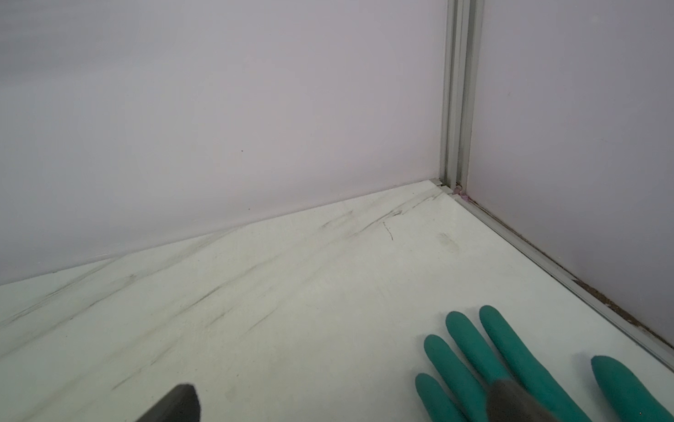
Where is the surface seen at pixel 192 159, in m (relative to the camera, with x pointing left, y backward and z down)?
(0.183, -0.394, -0.060)

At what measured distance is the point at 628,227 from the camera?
27.3 cm

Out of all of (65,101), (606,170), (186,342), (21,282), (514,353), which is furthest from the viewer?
(21,282)

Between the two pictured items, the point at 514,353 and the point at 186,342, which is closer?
the point at 514,353

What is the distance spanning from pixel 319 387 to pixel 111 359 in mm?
180

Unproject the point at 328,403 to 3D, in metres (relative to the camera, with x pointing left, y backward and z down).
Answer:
(0.005, -0.202, 0.121)

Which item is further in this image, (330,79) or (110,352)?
(330,79)

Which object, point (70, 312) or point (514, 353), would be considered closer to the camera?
point (514, 353)

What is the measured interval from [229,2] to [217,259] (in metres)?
0.262

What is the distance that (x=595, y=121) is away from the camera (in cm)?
28.4

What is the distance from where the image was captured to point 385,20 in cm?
39.0

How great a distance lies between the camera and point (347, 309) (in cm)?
27.0

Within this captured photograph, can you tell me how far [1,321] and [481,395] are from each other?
1.450 feet

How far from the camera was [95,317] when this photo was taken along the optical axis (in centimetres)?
29.7

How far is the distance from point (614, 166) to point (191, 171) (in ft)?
1.490

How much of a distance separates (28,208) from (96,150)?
0.106 m

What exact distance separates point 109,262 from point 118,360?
16.3cm

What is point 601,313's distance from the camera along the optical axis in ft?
0.802

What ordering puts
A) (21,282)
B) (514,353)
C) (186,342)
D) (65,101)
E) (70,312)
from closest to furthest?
(514,353), (186,342), (70,312), (65,101), (21,282)

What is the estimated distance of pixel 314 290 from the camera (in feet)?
0.963

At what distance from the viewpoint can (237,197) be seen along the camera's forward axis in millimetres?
429

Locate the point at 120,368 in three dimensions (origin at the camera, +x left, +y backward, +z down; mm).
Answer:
(174, -244, 118)

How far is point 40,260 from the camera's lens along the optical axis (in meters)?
0.391
